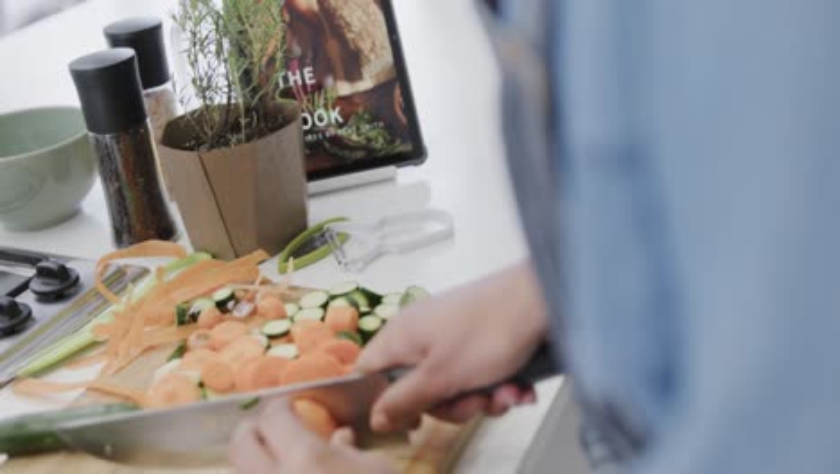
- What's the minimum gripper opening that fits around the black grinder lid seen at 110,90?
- 0.07 m
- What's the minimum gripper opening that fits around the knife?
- 0.05 m
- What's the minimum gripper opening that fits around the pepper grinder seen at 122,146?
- 0.05 m
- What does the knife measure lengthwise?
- 0.34 m
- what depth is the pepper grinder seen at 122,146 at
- 1.50 m
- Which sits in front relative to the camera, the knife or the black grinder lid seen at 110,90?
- the knife
